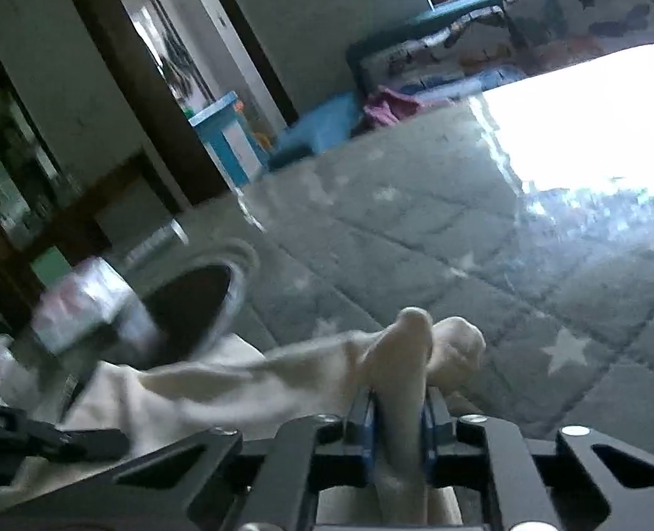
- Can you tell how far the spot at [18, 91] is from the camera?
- 244.0 centimetres.
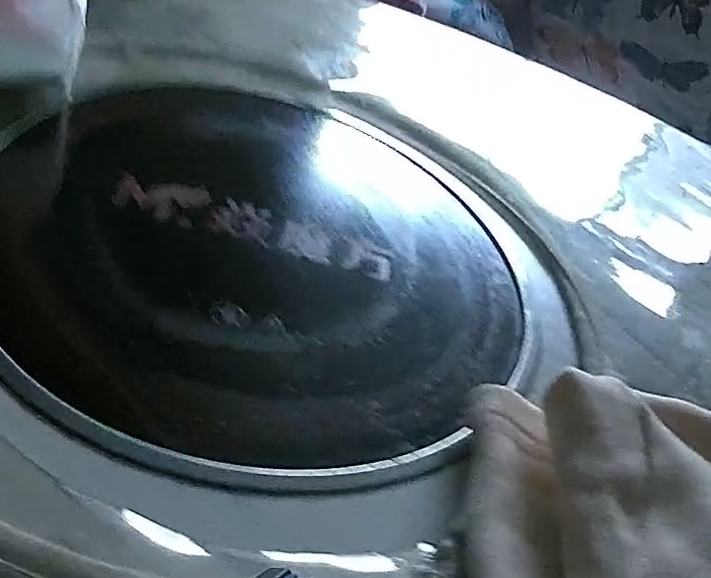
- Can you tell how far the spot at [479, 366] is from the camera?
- 26.3 centimetres.
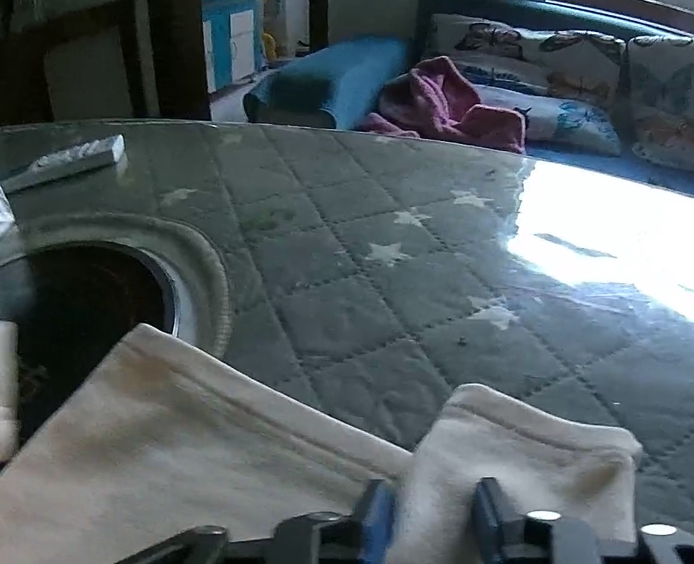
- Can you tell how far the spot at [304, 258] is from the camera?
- 29.8 centimetres.
